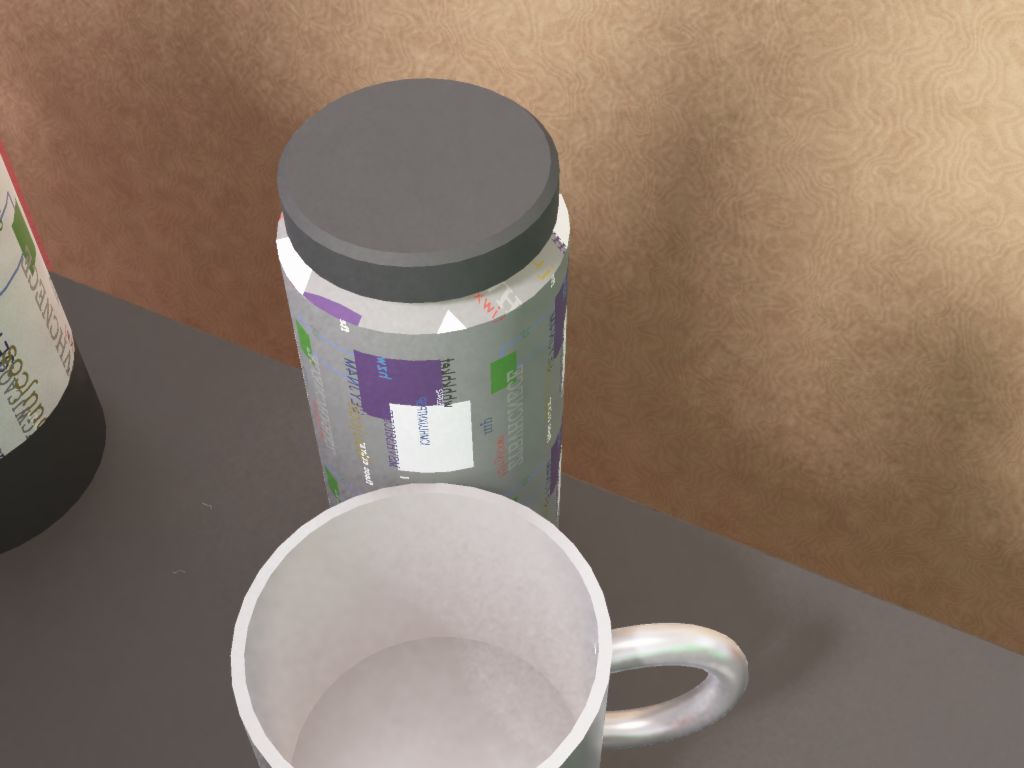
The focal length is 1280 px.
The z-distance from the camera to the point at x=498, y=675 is 36.8 cm.
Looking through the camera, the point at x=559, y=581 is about 32.1 cm away.
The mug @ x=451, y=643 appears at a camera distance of 37.4 cm.
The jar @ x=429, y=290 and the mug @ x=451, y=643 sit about 13.9 cm from each other.
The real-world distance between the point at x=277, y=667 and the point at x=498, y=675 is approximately 7.1 cm.
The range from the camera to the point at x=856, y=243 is 75.4 cm.
